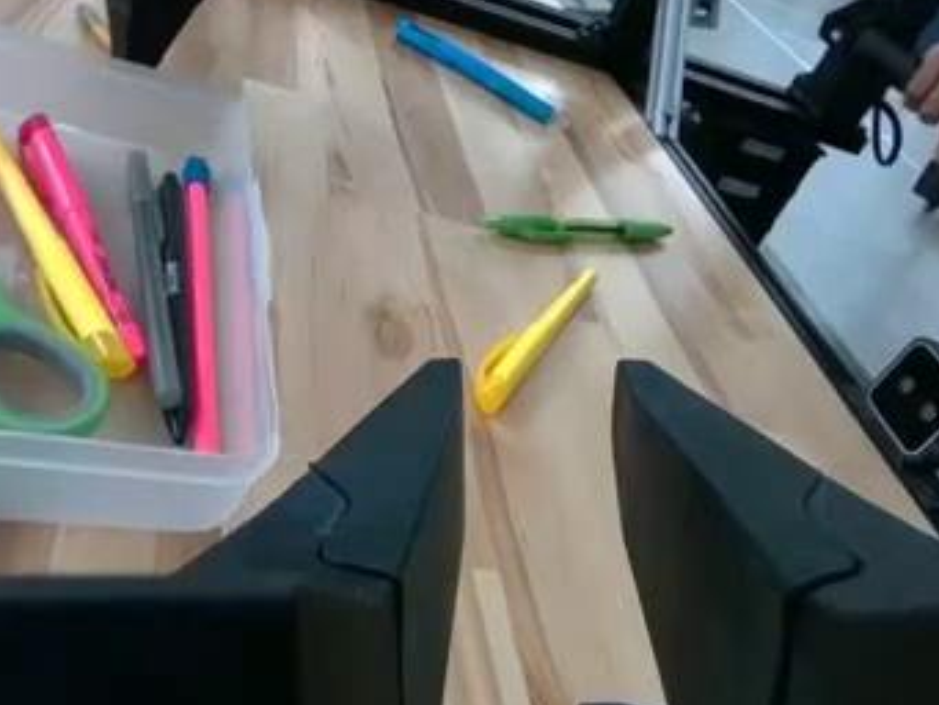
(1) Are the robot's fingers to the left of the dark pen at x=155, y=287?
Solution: nope
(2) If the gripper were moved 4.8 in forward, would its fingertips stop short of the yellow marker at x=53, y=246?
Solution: yep
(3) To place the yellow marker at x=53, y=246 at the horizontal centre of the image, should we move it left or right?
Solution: right
